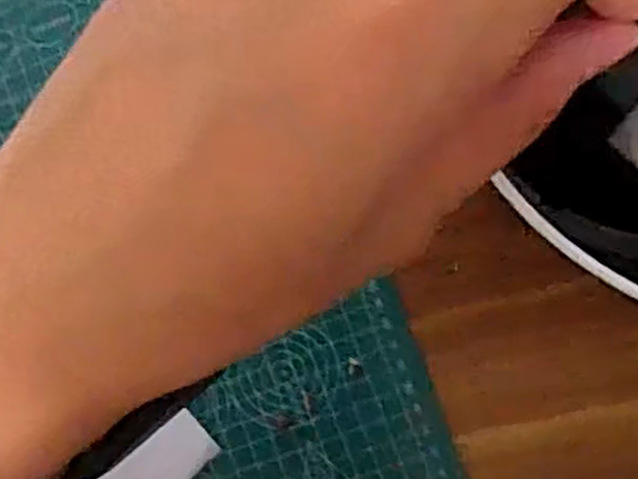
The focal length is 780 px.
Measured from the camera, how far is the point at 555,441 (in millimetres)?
349

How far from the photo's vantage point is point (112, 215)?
0.420ft

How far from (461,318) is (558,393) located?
0.053m

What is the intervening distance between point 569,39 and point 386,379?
0.209 m

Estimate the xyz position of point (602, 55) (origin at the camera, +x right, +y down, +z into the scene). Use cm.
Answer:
(5.7, -3.6, 17.4)

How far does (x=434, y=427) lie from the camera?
349 millimetres

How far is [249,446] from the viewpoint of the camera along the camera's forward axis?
0.345m

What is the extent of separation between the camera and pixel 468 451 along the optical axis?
348mm

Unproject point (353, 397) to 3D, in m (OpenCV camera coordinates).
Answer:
(0.015, 0.073, 0.350)

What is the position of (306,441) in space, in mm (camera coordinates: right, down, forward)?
(-6, 92, 347)

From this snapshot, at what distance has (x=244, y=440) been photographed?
34.5 cm

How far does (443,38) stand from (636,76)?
0.376ft

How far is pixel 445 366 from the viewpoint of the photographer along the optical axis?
35.3cm

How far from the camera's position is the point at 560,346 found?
0.354 metres

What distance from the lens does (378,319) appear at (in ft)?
1.161
